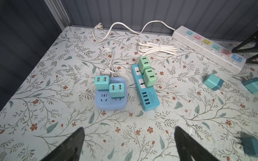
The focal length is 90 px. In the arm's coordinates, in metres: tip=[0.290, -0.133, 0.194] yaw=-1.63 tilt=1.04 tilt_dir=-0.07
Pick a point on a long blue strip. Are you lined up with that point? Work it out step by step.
Long blue strip: at (150, 101)
Spot straight below the gripper: (126, 139)
Error right in the picture ~ 0.070 m
Error up in the picture ~ 0.089 m
Picture right, in the arm's axes = (cos(yaw), sin(yaw)) = (cos(-1.63), sin(-1.63)) = (-0.059, -0.998)
Picture up, in the arm's axes = (-sin(yaw), cos(yaw)) = (0.998, -0.059)
Move = error right * picture right + error up * picture up = 0.070 * (-0.059, -0.998) + 0.089 * (0.998, -0.059) = (0.085, -0.075) m
Goal = tip + move = (0.290, -0.133) + (0.085, -0.075) = (0.375, -0.208) m
Length of the move = sqrt(0.085**2 + (-0.075)**2) = 0.113 m
Lined up (within 0.02 m)? 0.113 >= 0.02, so no
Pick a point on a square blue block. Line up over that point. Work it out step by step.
Square blue block: at (103, 101)
Spot straight below the gripper: (126, 139)
Error right in the picture ~ -0.069 m
Error up in the picture ~ 0.090 m
Picture right, in the arm's axes = (cos(yaw), sin(yaw)) = (cos(-1.63), sin(-1.63)) = (-0.059, -0.998)
Picture up, in the arm's axes = (-sin(yaw), cos(yaw)) = (0.998, -0.059)
Move = error right * picture right + error up * picture up = -0.069 * (-0.059, -0.998) + 0.090 * (0.998, -0.059) = (0.094, 0.064) m
Goal = tip + move = (0.290, -0.133) + (0.094, 0.064) = (0.384, -0.069) m
Length of the move = sqrt(0.094**2 + 0.064**2) = 0.114 m
Lined up before moving (within 0.02 m)? 0.114 >= 0.02, so no
